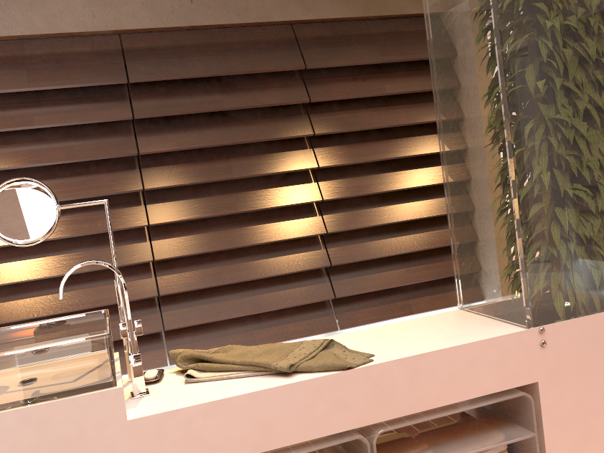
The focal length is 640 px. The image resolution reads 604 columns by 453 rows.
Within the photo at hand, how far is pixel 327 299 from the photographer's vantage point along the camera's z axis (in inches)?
145

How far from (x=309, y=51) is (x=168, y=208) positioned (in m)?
1.21

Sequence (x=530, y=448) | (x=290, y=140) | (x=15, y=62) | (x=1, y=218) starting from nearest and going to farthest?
1. (x=1, y=218)
2. (x=530, y=448)
3. (x=15, y=62)
4. (x=290, y=140)

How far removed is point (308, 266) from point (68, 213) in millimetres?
1324

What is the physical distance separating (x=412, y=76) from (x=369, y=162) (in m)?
0.58

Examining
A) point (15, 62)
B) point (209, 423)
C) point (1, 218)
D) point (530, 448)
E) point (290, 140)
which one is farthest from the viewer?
point (290, 140)

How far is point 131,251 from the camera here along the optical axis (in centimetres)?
336

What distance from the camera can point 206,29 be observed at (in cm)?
356

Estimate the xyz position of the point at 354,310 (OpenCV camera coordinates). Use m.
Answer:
(0.31, 0.49, 3.77)

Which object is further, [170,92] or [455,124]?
[170,92]

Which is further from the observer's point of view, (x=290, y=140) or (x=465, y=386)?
(x=290, y=140)

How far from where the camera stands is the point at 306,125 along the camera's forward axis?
3.62m

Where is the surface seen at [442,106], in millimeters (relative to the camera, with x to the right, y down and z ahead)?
(441, -376, 1989)

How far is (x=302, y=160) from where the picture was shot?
11.9ft

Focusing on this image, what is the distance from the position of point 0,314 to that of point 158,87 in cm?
142

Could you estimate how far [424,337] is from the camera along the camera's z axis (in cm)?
181

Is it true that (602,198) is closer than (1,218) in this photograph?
No

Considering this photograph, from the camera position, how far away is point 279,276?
3669mm

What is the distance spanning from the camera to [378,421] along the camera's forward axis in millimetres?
1631

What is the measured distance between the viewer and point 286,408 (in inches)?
61.2

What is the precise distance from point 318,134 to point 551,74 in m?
1.97

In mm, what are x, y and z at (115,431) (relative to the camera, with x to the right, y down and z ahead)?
(-418, 462, 1435)

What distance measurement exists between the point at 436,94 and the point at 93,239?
2080 mm
